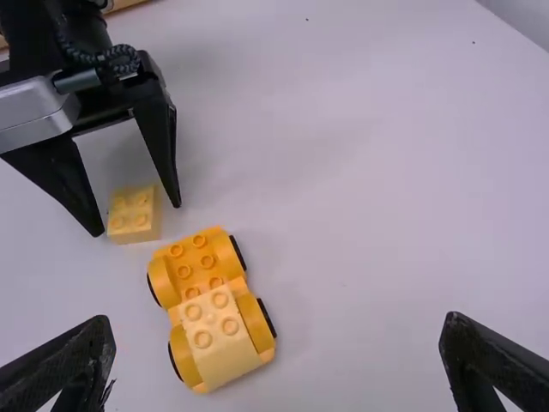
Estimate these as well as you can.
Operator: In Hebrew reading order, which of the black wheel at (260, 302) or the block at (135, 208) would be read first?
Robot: the black wheel
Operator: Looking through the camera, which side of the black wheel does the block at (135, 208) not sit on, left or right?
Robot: right
